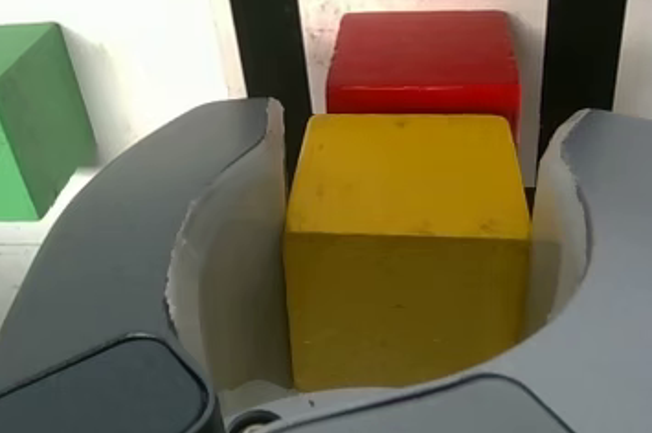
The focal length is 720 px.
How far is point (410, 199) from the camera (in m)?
0.122
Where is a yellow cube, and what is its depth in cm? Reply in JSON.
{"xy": [406, 235], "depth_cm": 11.4}
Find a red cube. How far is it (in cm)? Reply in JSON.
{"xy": [423, 61], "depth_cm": 15.7}
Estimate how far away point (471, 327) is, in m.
0.119
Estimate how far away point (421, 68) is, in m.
0.155
